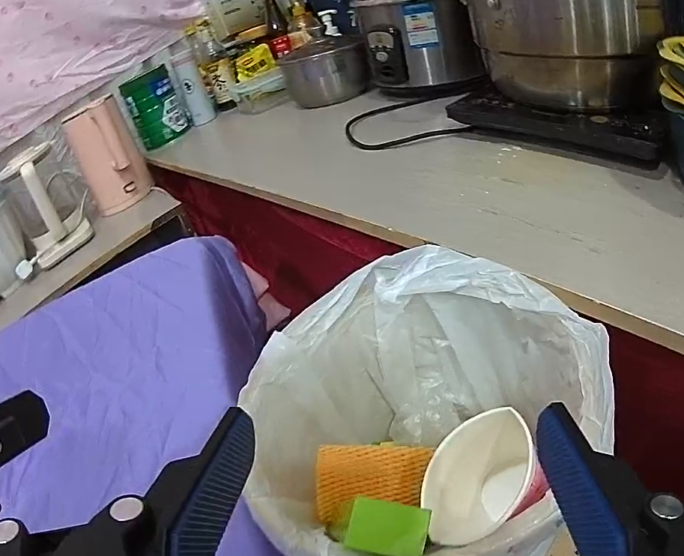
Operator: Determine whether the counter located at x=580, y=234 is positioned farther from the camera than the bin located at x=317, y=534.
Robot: Yep.
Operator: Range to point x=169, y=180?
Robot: 102.1cm.
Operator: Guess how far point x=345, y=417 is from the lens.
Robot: 41.2cm.
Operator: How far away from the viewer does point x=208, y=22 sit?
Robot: 109.8cm.
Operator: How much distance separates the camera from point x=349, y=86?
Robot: 84.4cm.
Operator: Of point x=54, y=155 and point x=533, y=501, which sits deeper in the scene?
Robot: Point x=54, y=155.
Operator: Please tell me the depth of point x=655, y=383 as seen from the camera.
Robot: 33.1cm.
